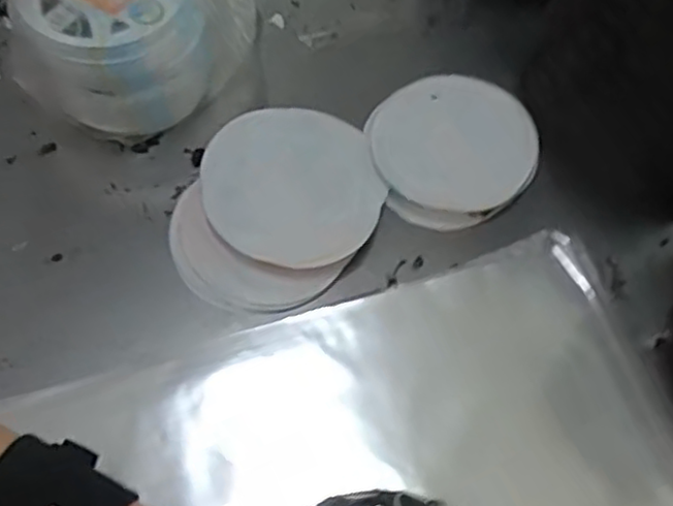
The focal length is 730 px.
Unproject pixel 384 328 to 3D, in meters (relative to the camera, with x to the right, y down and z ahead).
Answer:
(0.034, 0.053, 0.508)

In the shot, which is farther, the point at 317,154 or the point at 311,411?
the point at 317,154

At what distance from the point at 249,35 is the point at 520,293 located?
13.09 inches

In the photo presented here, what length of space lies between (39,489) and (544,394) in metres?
0.316

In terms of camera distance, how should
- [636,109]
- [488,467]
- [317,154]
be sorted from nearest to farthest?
[488,467] → [636,109] → [317,154]

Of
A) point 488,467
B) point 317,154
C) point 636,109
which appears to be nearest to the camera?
point 488,467

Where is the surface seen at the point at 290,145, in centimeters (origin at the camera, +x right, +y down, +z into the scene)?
(-3.6, -8.5, 57.6)

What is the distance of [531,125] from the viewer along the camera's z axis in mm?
592

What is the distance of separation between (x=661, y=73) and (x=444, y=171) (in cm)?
17.2

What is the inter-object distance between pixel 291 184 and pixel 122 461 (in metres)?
0.232

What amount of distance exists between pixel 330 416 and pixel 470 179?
0.226 metres

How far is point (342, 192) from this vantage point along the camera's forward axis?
0.565 metres

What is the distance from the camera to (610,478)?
1.542 ft

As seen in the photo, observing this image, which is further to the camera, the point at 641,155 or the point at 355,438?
the point at 641,155

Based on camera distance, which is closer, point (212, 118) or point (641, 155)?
point (641, 155)

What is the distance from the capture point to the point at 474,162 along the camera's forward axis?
58.7cm

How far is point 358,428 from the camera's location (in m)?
0.475

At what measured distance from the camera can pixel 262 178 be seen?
0.561 m

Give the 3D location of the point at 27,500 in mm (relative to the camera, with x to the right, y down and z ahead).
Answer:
(-160, 128, 379)

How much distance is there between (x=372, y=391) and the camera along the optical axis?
48.8cm

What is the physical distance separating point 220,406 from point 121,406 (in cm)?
6.6

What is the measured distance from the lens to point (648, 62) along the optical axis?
0.499 metres

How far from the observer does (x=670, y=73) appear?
489 mm
